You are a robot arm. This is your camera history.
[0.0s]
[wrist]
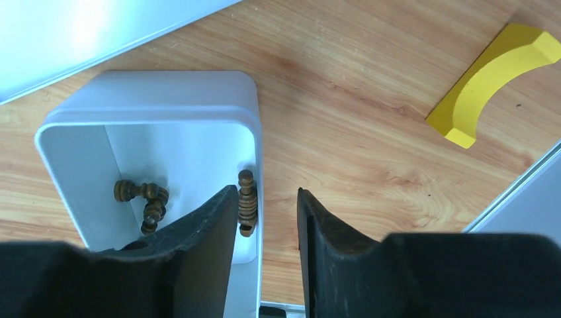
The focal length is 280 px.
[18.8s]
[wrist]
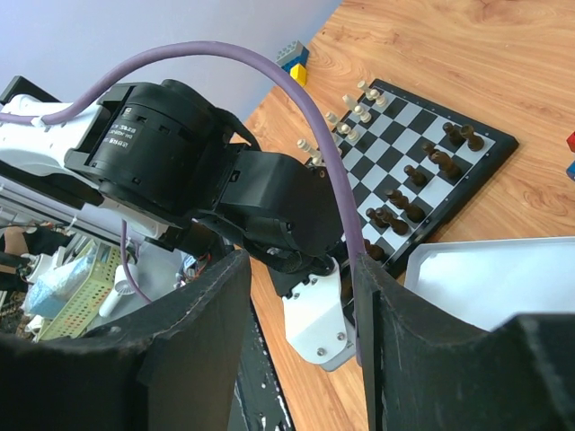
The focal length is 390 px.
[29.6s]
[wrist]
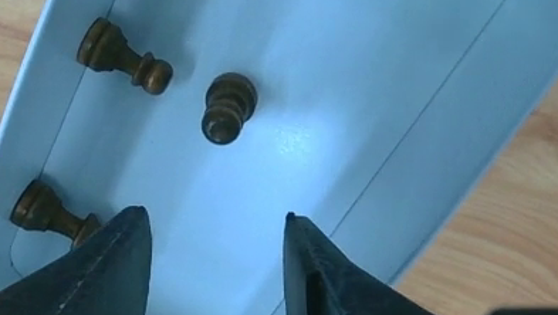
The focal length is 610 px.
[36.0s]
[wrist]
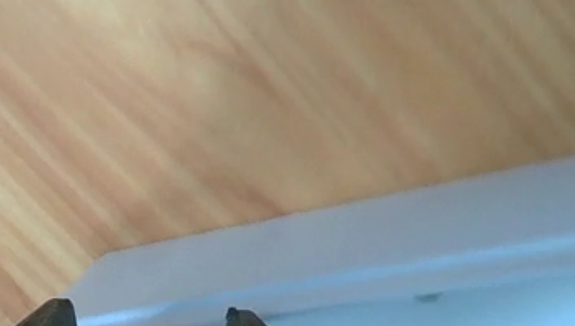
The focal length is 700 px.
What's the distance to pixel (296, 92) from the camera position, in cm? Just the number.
19.6
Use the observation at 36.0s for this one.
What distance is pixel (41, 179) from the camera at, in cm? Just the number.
21.9
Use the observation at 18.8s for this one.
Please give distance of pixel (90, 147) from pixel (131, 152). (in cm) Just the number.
4.4
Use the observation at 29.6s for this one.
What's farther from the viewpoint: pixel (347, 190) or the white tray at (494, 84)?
pixel (347, 190)
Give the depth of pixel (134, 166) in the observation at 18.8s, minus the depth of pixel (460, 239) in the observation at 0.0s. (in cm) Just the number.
19.6
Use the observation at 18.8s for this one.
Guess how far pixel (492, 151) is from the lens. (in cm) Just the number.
39.2
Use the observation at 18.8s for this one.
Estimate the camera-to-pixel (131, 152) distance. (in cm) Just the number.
23.2
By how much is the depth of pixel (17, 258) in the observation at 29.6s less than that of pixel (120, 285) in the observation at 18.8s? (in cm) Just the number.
71.3
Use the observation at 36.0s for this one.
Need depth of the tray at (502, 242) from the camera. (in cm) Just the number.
14.7
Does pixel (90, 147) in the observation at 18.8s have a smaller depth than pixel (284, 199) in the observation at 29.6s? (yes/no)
No
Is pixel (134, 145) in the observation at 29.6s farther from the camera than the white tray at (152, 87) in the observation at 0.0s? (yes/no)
Yes
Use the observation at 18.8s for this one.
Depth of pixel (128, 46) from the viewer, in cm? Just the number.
82.2
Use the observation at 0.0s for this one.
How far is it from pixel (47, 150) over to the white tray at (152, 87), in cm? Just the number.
5.4
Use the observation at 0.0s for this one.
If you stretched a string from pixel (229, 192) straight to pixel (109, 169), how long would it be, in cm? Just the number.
10.3
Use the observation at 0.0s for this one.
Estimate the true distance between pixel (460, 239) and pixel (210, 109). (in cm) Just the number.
10.8
